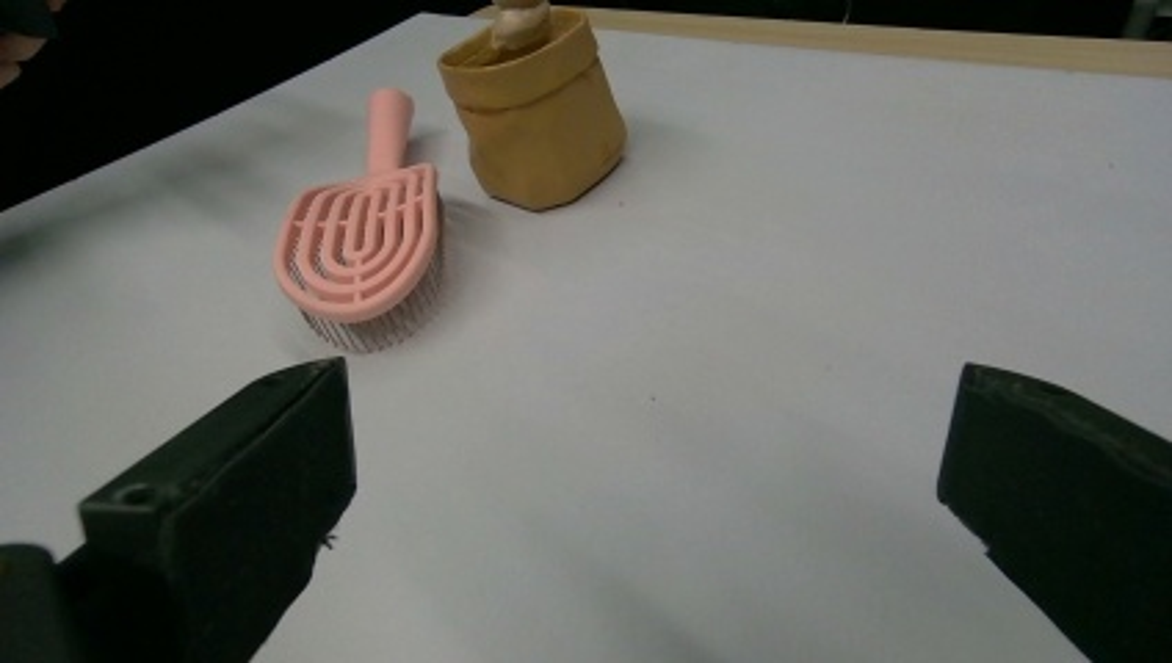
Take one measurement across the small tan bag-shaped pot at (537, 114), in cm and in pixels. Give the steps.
Real size ≈ 7.5 cm
Edges: (516, 53), (567, 202)
Size in the image = √((567 − 516)² + (202 − 53)²) = 157 px
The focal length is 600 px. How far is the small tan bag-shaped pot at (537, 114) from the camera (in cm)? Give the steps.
Depth = focal length × real size ÷ size in the image = 600 × 7.5 ÷ 157 = 28.7 cm
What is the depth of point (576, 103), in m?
0.286
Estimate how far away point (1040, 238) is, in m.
0.228
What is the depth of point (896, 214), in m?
0.256
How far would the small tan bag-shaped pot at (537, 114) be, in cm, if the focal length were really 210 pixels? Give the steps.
Depth = focal length × real size ÷ size in the image = 210 × 7.5 ÷ 157 = 10.0 cm
